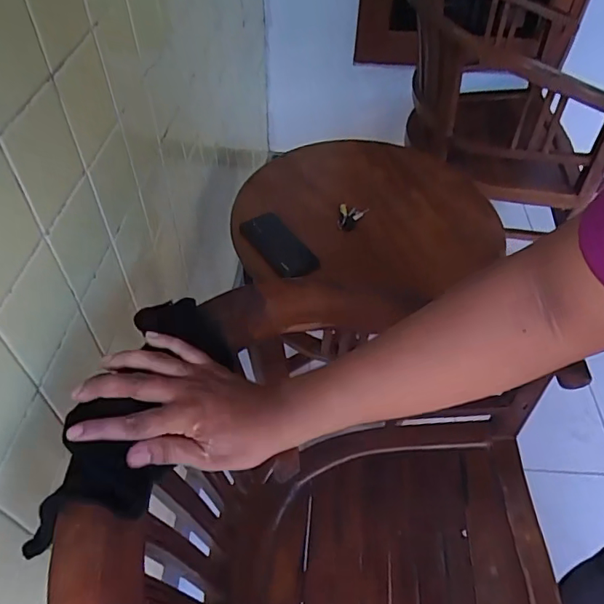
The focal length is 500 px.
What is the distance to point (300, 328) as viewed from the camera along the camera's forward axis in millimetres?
603

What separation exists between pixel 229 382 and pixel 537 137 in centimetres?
104.7

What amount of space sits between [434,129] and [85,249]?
113.3cm

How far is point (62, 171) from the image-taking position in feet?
1.63

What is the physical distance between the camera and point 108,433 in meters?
0.41

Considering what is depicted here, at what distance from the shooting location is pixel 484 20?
151.7 cm

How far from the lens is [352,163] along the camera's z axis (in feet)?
3.31

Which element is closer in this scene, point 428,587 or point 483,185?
point 428,587

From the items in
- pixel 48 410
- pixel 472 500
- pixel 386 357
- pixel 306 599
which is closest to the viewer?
pixel 386 357

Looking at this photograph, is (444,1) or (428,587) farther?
(444,1)

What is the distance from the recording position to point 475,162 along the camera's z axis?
4.124 ft

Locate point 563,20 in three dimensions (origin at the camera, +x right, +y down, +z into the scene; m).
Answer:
(0.729, -0.783, 1.404)

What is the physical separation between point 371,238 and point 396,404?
508mm

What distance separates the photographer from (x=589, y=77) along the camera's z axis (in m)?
1.56

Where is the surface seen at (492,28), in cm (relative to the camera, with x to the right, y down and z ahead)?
(55.0, -79.2, 145.7)

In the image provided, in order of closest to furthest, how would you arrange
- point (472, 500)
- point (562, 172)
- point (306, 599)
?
1. point (306, 599)
2. point (472, 500)
3. point (562, 172)

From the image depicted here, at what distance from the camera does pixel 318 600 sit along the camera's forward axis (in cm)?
72.3

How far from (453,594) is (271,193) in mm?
717

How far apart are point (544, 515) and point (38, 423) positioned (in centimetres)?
118.6

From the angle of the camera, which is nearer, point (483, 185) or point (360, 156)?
point (360, 156)

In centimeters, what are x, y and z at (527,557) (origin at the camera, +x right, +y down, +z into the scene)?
(32.5, 36.7, 72.6)

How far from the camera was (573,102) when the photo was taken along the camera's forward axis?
43.66 inches

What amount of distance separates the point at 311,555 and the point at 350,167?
0.70m
